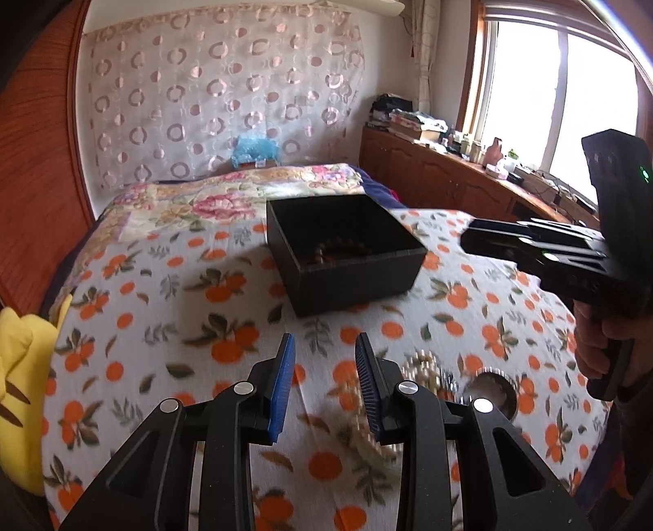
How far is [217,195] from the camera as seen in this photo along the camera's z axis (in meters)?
1.061

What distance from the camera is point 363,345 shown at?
4.23 inches

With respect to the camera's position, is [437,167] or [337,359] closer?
[337,359]

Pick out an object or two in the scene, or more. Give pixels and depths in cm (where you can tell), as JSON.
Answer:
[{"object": "pale bead necklace", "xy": [420, 369]}, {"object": "floral quilt", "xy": [212, 199], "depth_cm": 102.0}, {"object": "dark bead bracelet", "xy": [336, 251]}, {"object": "wooden cabinet", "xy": [449, 179], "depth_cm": 135.6}, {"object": "yellow plush toy", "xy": [21, 368]}, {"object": "orange-print cloth", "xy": [172, 327], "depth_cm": 19.0}]

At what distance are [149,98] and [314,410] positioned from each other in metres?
2.121

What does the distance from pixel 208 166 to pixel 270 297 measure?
76.55 inches

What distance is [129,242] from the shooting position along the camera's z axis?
10.66 inches

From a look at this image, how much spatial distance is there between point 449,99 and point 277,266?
216.3 centimetres

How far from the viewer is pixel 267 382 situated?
3.23 inches

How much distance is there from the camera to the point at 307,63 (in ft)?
4.696

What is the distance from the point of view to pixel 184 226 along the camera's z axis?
0.833 m

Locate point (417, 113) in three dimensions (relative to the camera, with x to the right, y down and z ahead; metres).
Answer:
(0.703, -1.265, 1.537)

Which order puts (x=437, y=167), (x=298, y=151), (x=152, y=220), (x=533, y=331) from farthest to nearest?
(x=298, y=151)
(x=437, y=167)
(x=152, y=220)
(x=533, y=331)

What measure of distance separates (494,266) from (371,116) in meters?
2.159

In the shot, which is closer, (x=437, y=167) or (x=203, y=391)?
(x=203, y=391)

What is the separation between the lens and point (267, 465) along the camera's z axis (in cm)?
12.3

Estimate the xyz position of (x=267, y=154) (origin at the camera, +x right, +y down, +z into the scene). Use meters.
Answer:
(-0.460, -0.973, 1.764)

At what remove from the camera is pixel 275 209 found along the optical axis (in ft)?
0.879
